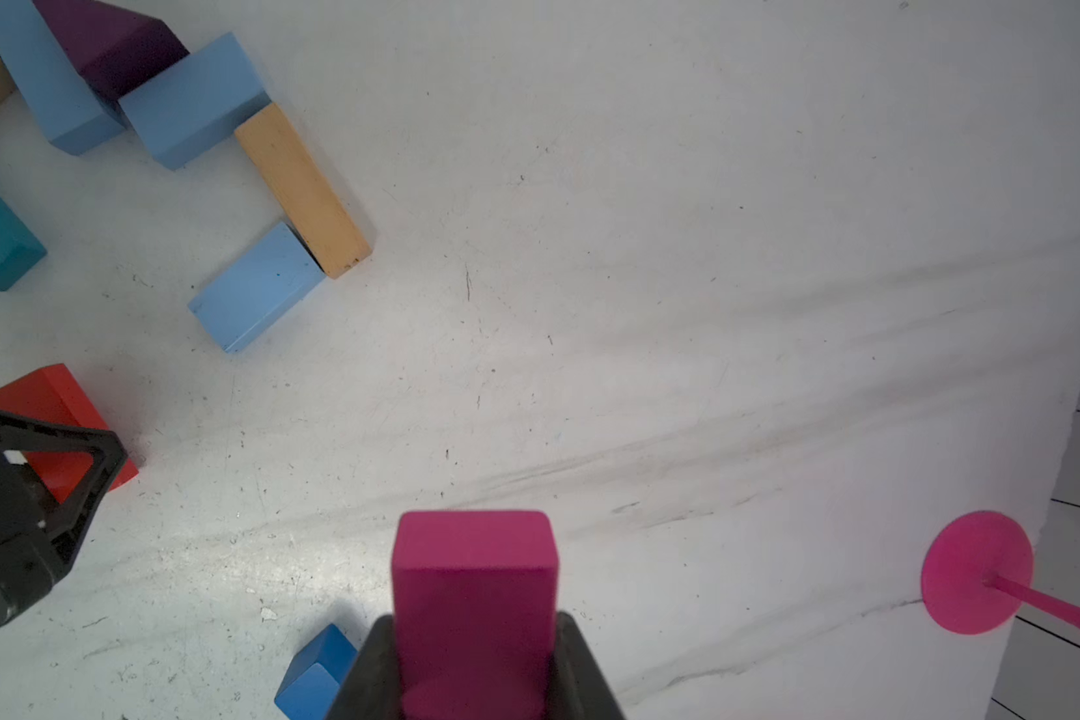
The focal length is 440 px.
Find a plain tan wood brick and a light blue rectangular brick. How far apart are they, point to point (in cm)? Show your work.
Plain tan wood brick: at (267, 137), depth ≈ 20.5 cm
Light blue rectangular brick: at (206, 93), depth ≈ 20.1 cm
Gap across the image ≈ 3.1 cm
Depth gap = 20.5 - 20.1 = 0.4 cm
Straight-line distance = √(gap across the image² + depth gap²) = √(3.1² + 0.4²) = 3.1 cm
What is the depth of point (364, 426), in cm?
23.4
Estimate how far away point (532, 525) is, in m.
0.08
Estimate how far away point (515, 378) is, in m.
0.24
